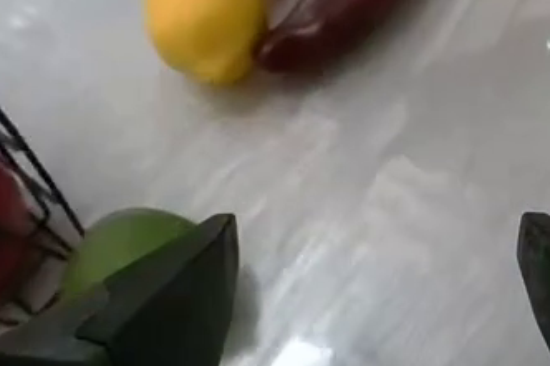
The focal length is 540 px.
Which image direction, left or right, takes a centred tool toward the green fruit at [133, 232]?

left

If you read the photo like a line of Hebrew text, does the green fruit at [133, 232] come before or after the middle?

after

